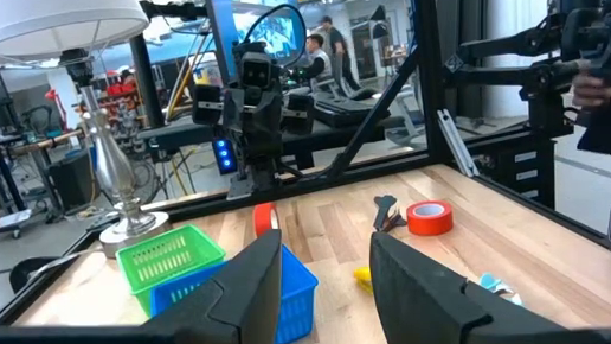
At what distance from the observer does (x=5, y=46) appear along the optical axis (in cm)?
47.0

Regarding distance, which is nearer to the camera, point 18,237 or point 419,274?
point 419,274

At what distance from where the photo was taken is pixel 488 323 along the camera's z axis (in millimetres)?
59

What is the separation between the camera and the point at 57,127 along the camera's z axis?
9.832ft

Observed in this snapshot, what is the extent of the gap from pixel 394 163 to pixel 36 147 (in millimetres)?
2810

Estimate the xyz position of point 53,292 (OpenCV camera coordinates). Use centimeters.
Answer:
(-35.8, 17.1, 52.4)

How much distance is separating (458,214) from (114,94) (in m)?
2.960

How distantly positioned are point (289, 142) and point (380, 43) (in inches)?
104.29

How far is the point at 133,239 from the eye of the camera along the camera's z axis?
1.926ft

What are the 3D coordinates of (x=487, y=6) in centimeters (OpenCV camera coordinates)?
(110.2, -100.3, 237.3)

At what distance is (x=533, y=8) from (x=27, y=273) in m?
2.595

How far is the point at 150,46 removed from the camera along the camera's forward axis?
1053 mm

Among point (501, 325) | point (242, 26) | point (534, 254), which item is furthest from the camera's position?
point (242, 26)

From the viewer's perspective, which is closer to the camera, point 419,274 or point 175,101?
point 419,274

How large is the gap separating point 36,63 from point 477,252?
645mm

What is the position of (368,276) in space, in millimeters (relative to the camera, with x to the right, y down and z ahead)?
(66, 110, 402)

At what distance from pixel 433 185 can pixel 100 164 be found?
20.47 inches

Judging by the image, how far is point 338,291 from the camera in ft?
1.303

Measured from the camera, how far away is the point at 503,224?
442 mm

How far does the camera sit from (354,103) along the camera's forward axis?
3.100 ft

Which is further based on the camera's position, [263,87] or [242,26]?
[242,26]

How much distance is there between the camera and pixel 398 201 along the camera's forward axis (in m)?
0.578

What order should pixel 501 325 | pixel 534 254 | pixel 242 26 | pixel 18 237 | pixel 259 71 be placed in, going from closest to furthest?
pixel 501 325 < pixel 534 254 < pixel 259 71 < pixel 242 26 < pixel 18 237
